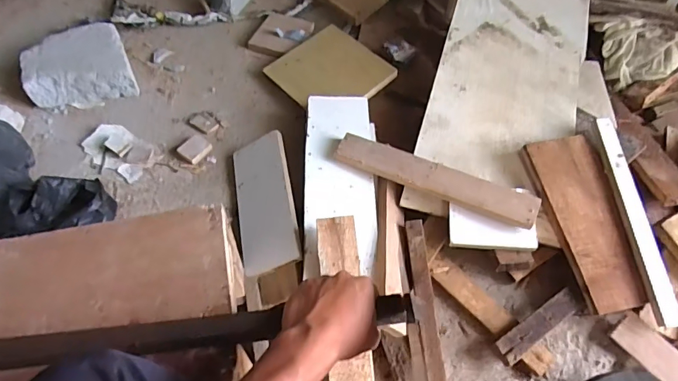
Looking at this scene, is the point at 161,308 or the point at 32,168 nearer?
the point at 161,308

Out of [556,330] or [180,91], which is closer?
[556,330]

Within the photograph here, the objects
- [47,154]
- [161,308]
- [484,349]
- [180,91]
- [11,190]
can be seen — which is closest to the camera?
[161,308]

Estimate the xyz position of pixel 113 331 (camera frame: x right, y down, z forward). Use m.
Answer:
(-0.225, 0.140, 0.453)

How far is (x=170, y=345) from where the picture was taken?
1.519ft

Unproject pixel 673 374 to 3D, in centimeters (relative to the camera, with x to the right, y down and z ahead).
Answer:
(48.5, 26.8, 66.0)

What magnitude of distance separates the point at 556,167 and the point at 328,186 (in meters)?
0.379

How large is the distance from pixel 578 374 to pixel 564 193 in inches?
10.92

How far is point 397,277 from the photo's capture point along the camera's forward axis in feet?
2.308

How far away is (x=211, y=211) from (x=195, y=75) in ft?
1.787

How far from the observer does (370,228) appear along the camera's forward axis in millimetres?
735

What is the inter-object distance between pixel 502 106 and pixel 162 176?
64.3 centimetres

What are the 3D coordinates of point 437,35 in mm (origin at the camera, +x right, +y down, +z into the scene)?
(222, -348, 1023)

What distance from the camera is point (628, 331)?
681 millimetres

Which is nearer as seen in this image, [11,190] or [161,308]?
[161,308]

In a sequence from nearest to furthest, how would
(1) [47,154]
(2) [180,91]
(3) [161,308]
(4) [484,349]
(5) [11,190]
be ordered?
(3) [161,308]
(4) [484,349]
(5) [11,190]
(1) [47,154]
(2) [180,91]

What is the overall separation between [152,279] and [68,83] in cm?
61.8

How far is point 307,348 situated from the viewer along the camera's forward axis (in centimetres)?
39.2

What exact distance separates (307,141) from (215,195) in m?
0.194

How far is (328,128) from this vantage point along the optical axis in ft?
2.782

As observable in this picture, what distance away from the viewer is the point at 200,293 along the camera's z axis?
0.502 m

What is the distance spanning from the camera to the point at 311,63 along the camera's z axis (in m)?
0.980

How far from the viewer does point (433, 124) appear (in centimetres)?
82.7
